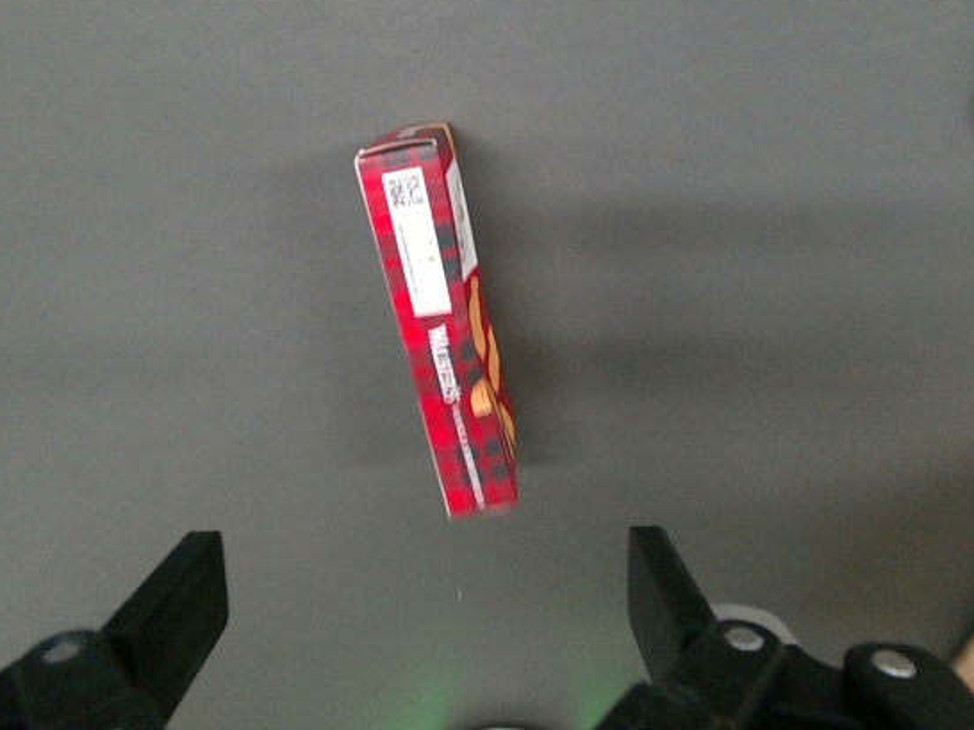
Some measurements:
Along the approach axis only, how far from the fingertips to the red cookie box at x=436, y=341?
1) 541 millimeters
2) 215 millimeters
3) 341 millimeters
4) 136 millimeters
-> 2) 215 millimeters
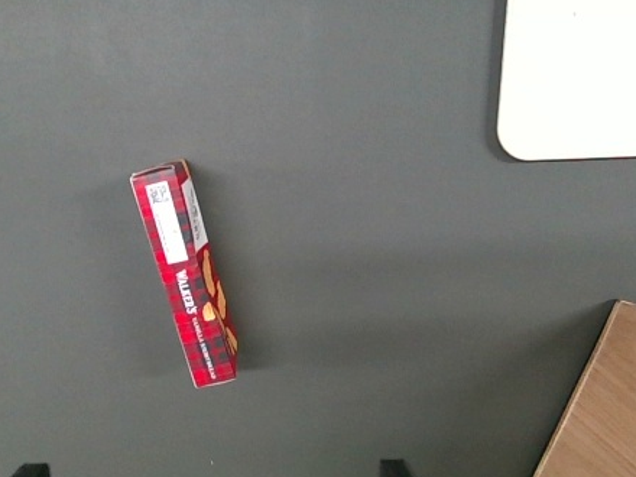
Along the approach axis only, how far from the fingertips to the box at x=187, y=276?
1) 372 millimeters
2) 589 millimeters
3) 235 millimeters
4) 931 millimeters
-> 1) 372 millimeters
